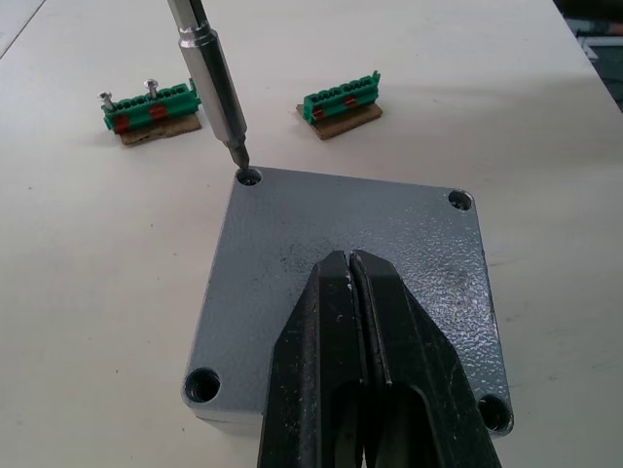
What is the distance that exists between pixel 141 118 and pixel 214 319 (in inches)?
5.56

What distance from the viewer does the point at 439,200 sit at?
12.0 cm

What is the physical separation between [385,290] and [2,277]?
0.15 metres

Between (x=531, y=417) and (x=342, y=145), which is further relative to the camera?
(x=342, y=145)

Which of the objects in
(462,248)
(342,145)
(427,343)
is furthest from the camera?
(342,145)

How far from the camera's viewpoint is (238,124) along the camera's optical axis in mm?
107

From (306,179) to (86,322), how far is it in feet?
0.32

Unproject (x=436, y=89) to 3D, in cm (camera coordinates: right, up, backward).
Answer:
(7.6, 8.8, -23.2)

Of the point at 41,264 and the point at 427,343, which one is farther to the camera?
the point at 41,264

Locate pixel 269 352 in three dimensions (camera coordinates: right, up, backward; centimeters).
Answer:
(-1.0, -2.8, -9.0)

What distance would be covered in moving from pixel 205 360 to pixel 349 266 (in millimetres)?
41

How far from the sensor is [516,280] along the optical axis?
0.518 feet

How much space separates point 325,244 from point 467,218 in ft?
0.15

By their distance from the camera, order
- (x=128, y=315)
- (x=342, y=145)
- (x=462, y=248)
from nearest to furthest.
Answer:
(x=462, y=248) → (x=128, y=315) → (x=342, y=145)

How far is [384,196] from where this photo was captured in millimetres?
118

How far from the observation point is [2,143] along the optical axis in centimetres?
19.0

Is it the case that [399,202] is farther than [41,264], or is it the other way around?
[41,264]

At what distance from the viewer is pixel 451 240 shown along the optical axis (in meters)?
0.11

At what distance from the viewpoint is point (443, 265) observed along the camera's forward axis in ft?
0.35

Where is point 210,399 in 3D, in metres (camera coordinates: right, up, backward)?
(-0.024, -0.039, -0.091)

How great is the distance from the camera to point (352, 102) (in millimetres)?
206

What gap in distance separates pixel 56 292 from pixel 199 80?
0.11 metres

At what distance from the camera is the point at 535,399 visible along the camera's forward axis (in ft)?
0.43
